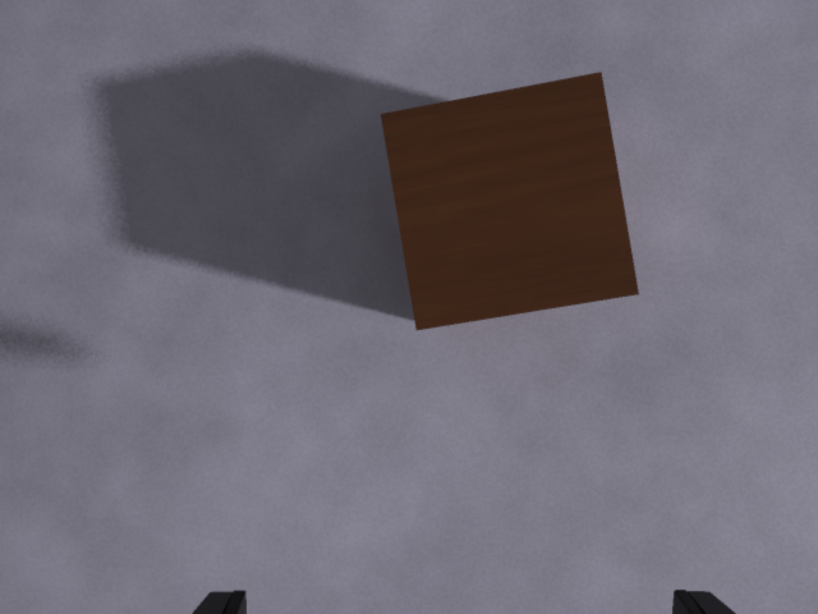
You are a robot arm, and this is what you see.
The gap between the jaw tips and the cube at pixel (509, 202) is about 76 mm.
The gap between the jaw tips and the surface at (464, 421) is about 80 mm.
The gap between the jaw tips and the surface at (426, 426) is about 80 mm.
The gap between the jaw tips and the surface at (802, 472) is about 120 mm.
